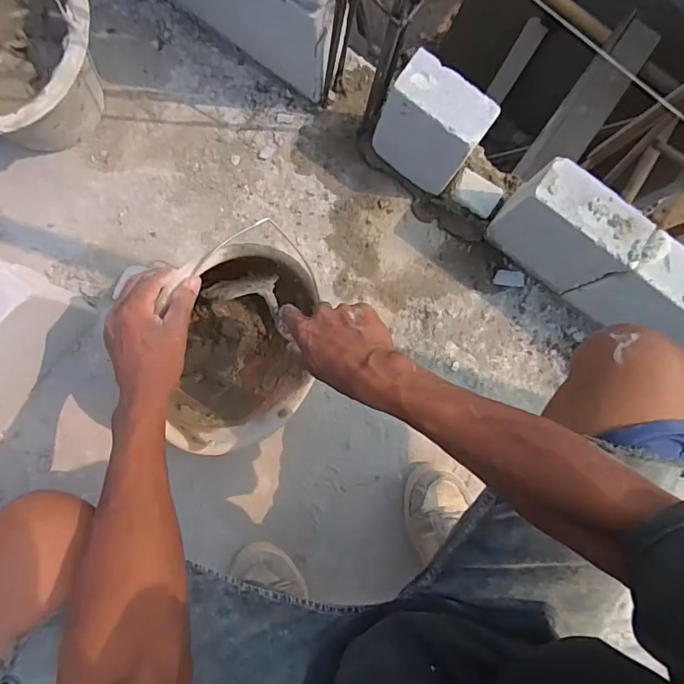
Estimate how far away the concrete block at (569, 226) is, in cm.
71.8
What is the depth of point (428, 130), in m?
0.675
